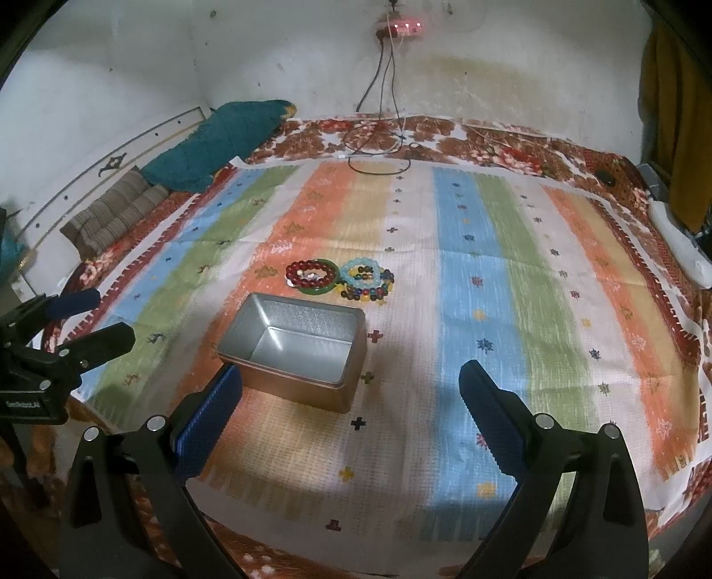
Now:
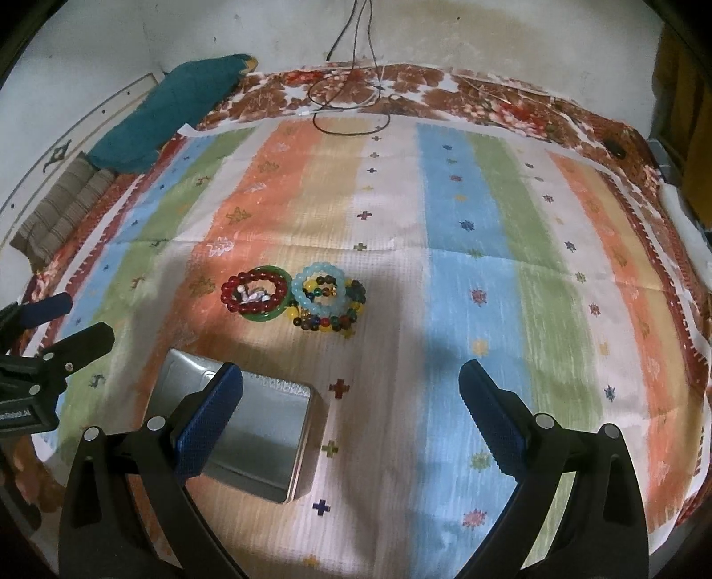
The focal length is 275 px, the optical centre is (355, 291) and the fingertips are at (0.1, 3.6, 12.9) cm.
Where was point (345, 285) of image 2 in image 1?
[379, 271]
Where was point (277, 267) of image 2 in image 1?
[328, 260]
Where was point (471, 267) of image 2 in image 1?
[472, 264]
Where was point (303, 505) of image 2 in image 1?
[343, 422]
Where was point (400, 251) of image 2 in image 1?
[418, 252]
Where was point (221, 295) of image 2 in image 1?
[286, 273]
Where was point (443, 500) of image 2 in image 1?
[459, 421]
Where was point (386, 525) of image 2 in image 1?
[413, 436]
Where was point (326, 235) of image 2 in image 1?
[364, 242]
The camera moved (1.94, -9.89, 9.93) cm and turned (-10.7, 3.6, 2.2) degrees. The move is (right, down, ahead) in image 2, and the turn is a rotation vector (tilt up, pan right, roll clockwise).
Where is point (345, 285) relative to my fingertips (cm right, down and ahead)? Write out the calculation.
Same point in image 1: (379, 271)
Lens distortion: small
With the camera's turn undone = (379, 271) rotated by (10.7, -3.6, -2.2) degrees = (360, 218)
Parallax in y = 218 - 285 = -67 px
Pixels from centre = 218 - 291 = -73 px
Depth = (focal length * move down - pixels from centre * move ahead) / parallax = (275 * (-9.89) - (-73) * 9.93) / (-67) = (-2719.75 - (-724.89)) / (-67) = -1994.86 / (-67) = 29.8 cm
Right of the camera = (x - centre x) * depth / focal length = (345 - 355) * 29.8 / 275 = -1.1 cm
Down from the camera = (y - centre y) * depth / focal length = (285 - 291) * 29.8 / 275 = -0.7 cm
Offset = (right, down, depth) - fingertips = (-1.1, -0.7, 29.8) - (0.1, 3.6, 12.9) = (-1.2, -4.3, 16.9) cm
Between the fingers? no
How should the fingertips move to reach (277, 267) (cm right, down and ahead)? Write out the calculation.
Same point in image 1: (328, 260)
Lens distortion: small
With the camera's turn undone = (328, 260) rotated by (10.7, -3.6, -2.2) degrees = (307, 207)
Parallax in y = 207 - 267 = -60 px
Pixels from centre = 207 - 291 = -84 px
Depth = (focal length * move down - pixels from centre * move ahead) / parallax = (275 * (-9.89) - (-84) * 9.93) / (-60) = (-2719.75 - (-834.12)) / (-60) = -1885.63 / (-60) = 31.4 cm
Right of the camera ≈ -9.1 cm
Down from the camera ≈ -2.9 cm
Offset = (right, down, depth) - fingertips = (-9.1, -2.9, 31.4) - (0.1, 3.6, 12.9) = (-9.2, -6.5, 18.5) cm
Between the fingers? no
